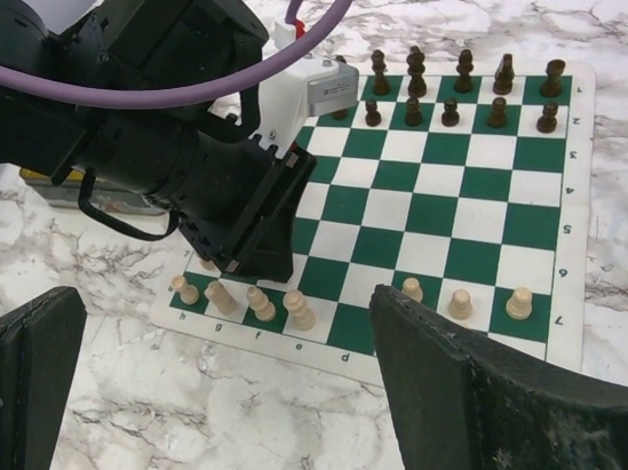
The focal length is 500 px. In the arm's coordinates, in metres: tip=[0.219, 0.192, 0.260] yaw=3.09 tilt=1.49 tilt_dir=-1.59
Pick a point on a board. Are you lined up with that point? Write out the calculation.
Board: pixel (440, 220)
Where the gripper would land if lowered straight down: (347, 459)
Error right in the picture ≈ 0.100 m
Error up in the picture ≈ 0.176 m
Picture right, in the arm's axes = (cos(yaw), sin(yaw)) = (cos(3.09), sin(3.09)) = (-0.999, 0.052)
Picture up, in the arm's axes = (-sin(yaw), cos(yaw)) = (-0.052, -0.999)
Move = error right · picture right + error up · picture up = 0.100 · (-0.999, 0.052) + 0.176 · (-0.052, -0.999) = (-0.109, -0.171) m
New position = tip + move = (0.219, 0.192) + (-0.109, -0.171) = (0.110, 0.021) m
Distance to move = √((-0.109)² + (-0.171)²) = 0.203 m
Lined up (within 0.02 m)? 0.203 ≥ 0.02, so no
